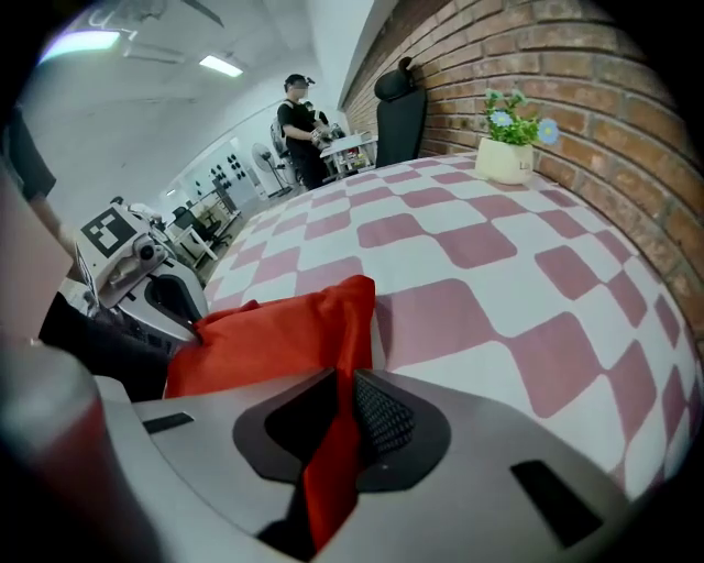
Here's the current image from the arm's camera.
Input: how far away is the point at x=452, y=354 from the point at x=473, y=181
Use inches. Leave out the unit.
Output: 13.3
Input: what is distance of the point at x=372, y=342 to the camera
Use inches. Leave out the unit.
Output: 4.9
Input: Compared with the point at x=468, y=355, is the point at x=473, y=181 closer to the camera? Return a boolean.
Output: false
